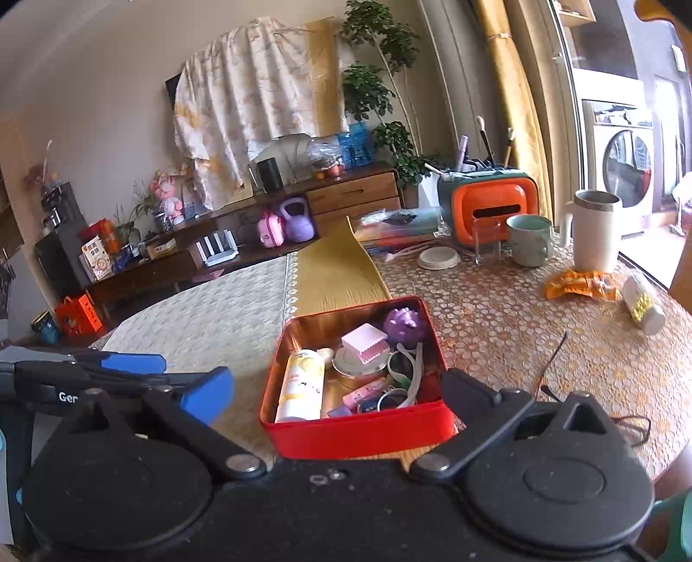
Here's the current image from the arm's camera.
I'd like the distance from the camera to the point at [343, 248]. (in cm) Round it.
72

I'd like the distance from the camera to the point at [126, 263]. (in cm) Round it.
210

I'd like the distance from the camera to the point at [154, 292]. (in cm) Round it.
221

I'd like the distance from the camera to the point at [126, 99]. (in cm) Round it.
167

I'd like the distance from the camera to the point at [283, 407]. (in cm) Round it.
30

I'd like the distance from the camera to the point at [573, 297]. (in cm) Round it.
40

